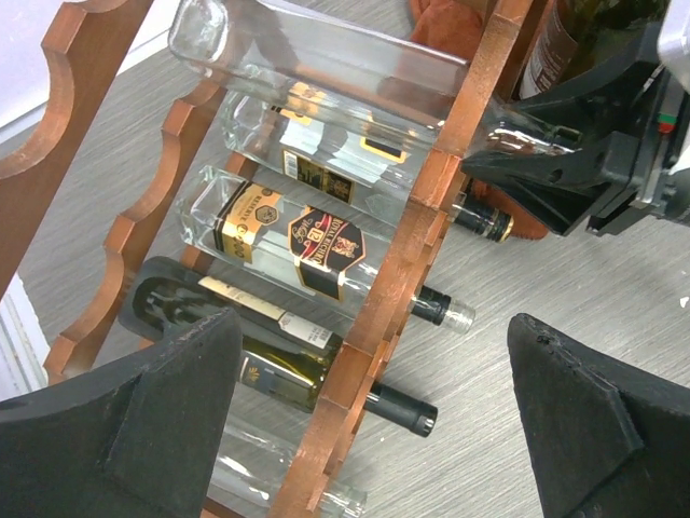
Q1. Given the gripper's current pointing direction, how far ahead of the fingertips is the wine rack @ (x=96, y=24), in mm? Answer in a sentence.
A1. Counting only the direction the gripper points, the wine rack is ahead of the jaw tips by 170 millimeters.

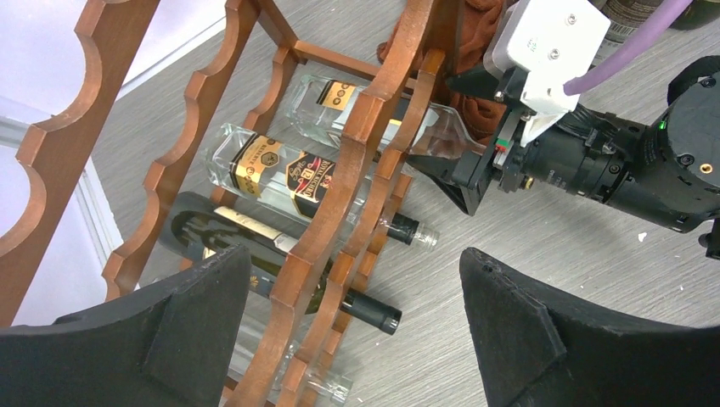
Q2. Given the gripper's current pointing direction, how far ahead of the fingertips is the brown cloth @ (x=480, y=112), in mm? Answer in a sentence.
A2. Counting only the direction the gripper points, the brown cloth is ahead of the jaw tips by 261 millimeters.

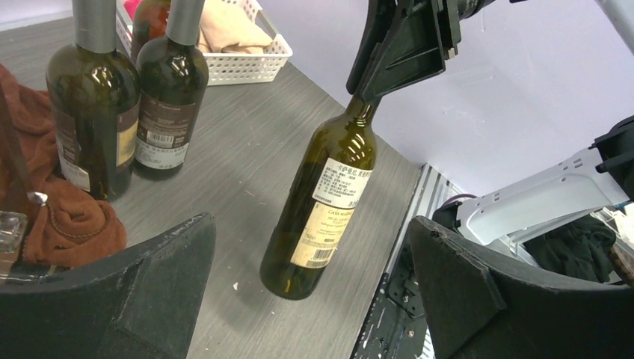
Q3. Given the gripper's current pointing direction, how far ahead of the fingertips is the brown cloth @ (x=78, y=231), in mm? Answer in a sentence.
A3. Counting only the direction the gripper points, the brown cloth @ (x=78, y=231) is ahead of the jaw tips by 103 millimeters.

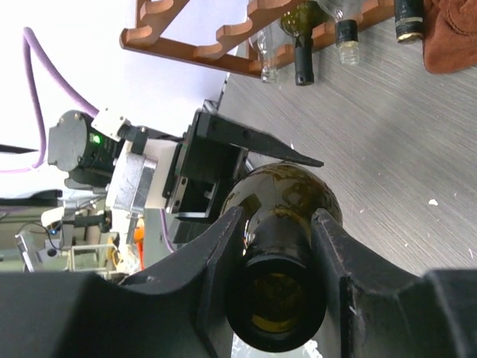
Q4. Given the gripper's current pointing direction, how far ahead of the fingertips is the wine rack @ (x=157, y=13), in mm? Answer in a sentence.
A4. Counting only the direction the gripper points, the wine rack @ (x=157, y=13) is ahead of the jaw tips by 356 millimeters.

